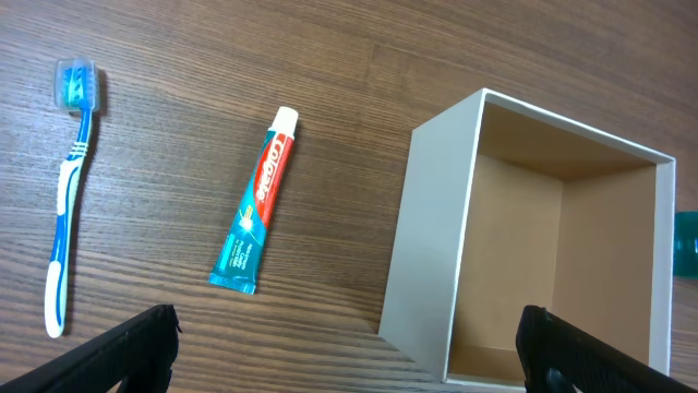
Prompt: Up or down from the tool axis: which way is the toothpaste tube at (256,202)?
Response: down

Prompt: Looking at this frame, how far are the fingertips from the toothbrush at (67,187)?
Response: approx. 238 millimeters

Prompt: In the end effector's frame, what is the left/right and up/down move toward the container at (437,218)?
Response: right: 61 millimeters; down: 48 millimeters

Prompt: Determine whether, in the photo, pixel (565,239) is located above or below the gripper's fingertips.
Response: above

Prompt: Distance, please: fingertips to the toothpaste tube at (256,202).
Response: approx. 183 millimeters

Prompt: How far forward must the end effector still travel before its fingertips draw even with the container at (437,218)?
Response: approx. 142 millimeters

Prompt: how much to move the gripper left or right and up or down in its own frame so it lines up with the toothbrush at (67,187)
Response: left: 189 millimeters; down: 25 millimeters

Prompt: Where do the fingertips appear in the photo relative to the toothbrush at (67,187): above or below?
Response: below

